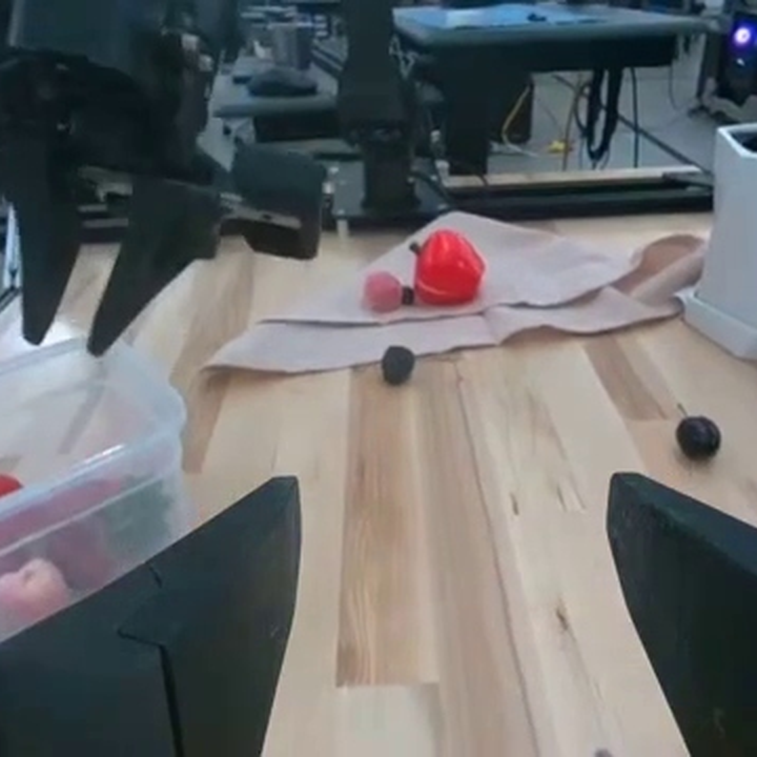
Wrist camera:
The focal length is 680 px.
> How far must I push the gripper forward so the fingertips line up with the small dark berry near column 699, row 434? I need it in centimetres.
26.5 cm ahead.
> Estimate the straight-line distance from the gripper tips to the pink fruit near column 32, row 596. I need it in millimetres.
approx 263 mm
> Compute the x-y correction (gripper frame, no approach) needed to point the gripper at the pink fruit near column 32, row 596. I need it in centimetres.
To center the pink fruit near column 32, row 596 on the tool axis, the gripper moves 16.8 cm to the left and 13.7 cm down.
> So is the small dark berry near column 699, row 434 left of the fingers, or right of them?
Confirmed: right.
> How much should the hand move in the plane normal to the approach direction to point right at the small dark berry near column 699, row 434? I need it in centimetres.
You'd move 16.9 cm to the right and 11.2 cm down.
